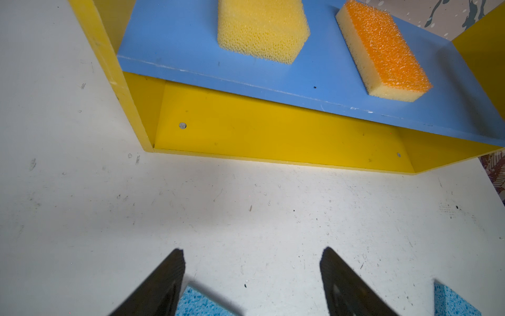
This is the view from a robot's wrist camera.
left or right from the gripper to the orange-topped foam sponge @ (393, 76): Right.
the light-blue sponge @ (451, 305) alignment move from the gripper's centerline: Right: 0.309 meters; down: 0.231 meters.
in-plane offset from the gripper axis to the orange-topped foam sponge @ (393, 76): Right: 0.136 meters; up: 0.074 meters.
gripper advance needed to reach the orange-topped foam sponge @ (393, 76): 0.120 meters.
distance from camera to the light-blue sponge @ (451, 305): 0.273 meters.
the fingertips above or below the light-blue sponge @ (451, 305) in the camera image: Above.
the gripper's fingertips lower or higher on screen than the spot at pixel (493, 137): Lower.
